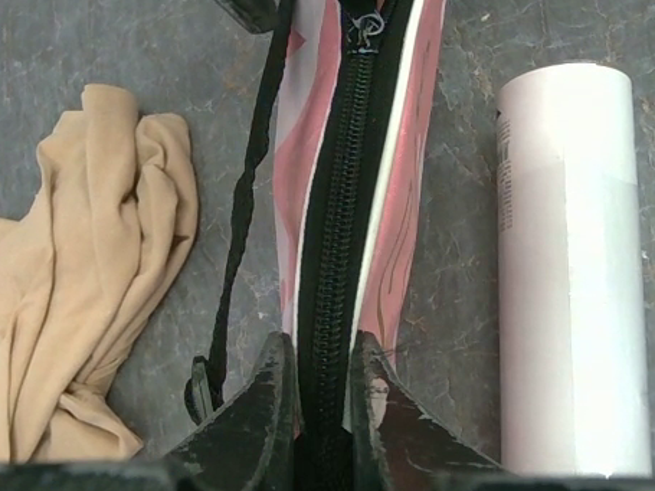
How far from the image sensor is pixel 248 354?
0.394 metres

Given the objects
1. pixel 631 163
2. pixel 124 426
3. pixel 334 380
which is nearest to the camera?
pixel 334 380

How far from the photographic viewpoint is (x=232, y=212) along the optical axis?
416 millimetres

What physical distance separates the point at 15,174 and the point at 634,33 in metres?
0.459

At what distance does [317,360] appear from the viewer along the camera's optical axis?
12.3 centimetres

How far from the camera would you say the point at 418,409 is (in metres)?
0.096

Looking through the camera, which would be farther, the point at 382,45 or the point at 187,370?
the point at 187,370

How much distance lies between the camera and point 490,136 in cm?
36.3

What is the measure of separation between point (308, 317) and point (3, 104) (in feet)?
1.664

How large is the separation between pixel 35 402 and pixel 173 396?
0.285 ft

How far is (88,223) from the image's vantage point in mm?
414

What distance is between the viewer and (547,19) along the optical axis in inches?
14.30

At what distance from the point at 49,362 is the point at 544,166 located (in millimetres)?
321

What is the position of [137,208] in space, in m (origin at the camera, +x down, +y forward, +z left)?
(-0.024, 0.415, 0.126)

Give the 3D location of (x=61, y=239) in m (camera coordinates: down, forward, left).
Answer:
(-0.004, 0.415, 0.177)

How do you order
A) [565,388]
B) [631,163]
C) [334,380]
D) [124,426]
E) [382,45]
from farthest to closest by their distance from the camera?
[124,426] → [631,163] → [565,388] → [382,45] → [334,380]

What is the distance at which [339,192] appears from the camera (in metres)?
0.139

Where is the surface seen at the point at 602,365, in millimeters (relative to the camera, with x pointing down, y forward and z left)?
(51, 262, -118)

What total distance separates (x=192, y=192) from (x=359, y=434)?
35.7 cm

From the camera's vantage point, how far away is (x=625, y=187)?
280mm

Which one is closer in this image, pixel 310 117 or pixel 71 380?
pixel 310 117

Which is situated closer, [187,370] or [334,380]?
[334,380]
